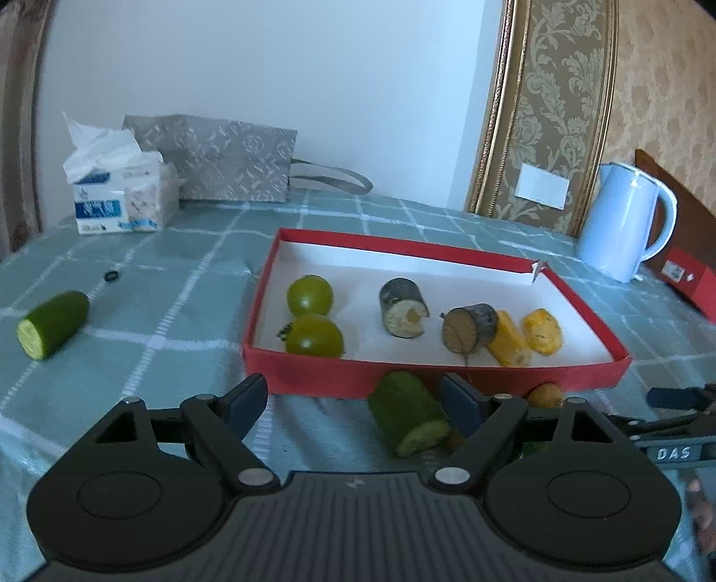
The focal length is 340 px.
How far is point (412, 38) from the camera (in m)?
0.607
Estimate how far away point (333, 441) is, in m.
0.166
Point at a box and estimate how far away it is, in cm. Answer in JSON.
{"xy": [451, 277], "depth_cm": 35.9}
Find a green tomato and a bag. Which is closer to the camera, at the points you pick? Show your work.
Green tomato: at (309, 293), depth ~ 23.5 cm
Bag: at (224, 160), depth ~ 44.5 cm
Compare the depths: 23.5 < 44.5
Closer to the camera: green tomato
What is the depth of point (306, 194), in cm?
57.1
